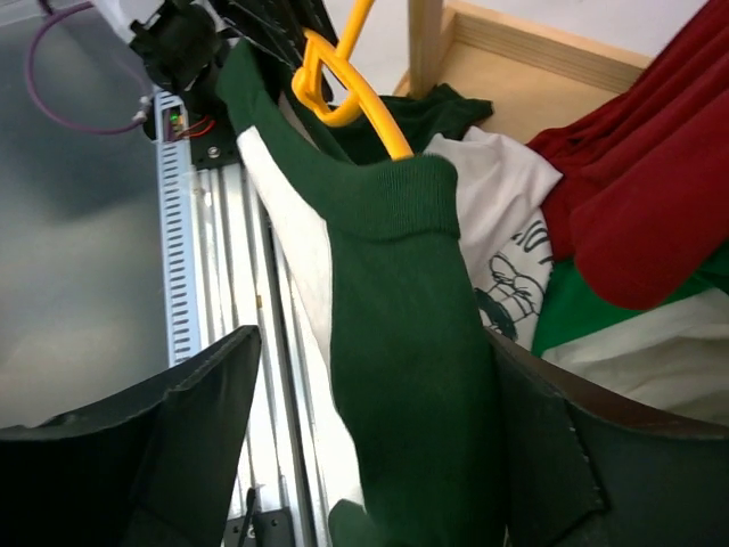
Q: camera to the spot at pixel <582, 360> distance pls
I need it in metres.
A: Around 0.405 metres.
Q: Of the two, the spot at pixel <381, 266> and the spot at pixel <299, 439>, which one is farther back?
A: The spot at pixel <299, 439>.
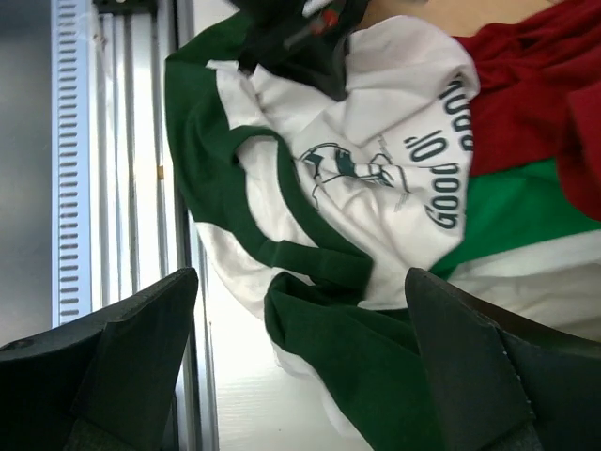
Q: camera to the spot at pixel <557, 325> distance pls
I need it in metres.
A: Around 0.357 metres.
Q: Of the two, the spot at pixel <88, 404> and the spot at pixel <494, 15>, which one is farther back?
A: The spot at pixel <494, 15>.
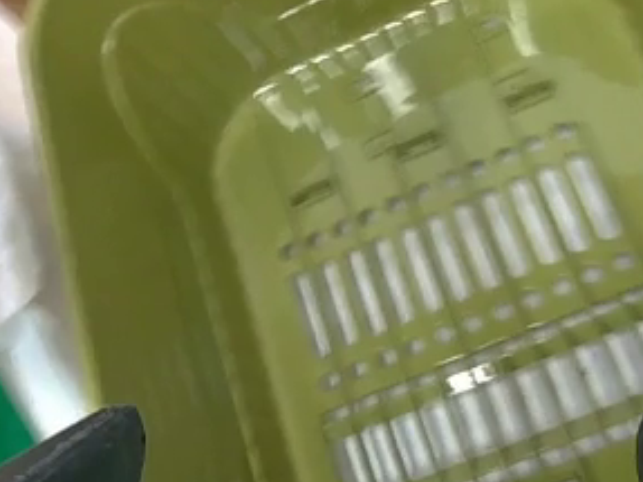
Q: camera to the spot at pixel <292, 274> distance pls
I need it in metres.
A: Around 0.482 metres.
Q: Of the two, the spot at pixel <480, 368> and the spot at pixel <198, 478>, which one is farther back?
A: The spot at pixel <480, 368>.
